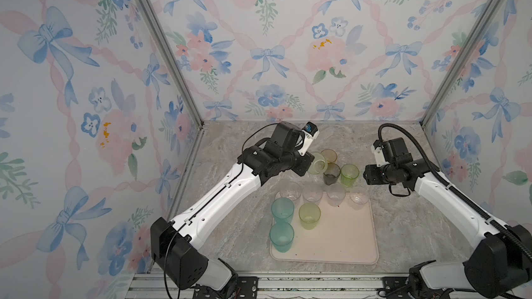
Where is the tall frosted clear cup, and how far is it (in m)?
(312, 192), 0.936 m
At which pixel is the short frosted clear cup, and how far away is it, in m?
(335, 193), 0.949 m
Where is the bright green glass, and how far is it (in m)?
(347, 174), 1.029 m
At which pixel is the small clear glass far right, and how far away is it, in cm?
(358, 196), 94.7 cm
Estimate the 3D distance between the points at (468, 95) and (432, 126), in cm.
28.1
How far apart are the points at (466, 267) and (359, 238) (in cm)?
42.1
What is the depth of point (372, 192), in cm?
99.0
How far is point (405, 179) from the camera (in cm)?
59.8
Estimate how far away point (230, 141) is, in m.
1.170
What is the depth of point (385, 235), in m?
0.875
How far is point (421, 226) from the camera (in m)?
0.899
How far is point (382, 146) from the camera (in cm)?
69.7
